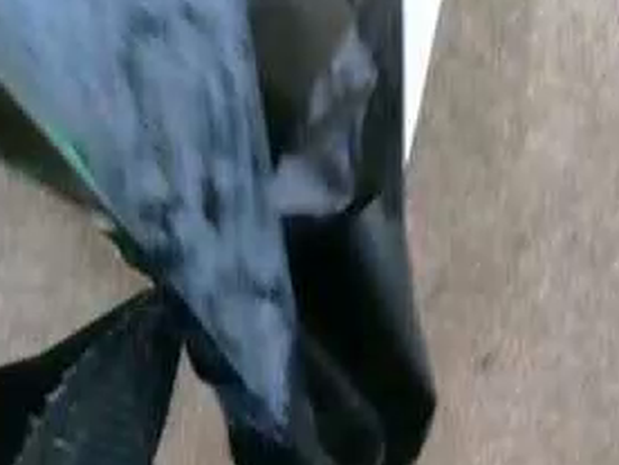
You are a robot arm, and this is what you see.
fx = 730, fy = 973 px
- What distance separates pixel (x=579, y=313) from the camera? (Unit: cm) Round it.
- Approximately 39 centimetres.
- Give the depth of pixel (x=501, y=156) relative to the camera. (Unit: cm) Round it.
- About 43 centimetres from the camera.
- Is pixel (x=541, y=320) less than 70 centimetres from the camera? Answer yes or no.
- yes
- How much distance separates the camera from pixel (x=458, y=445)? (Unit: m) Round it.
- About 0.38 metres.
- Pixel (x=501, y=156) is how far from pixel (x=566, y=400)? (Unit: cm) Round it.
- 12 centimetres
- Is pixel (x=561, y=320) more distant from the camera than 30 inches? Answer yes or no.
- no
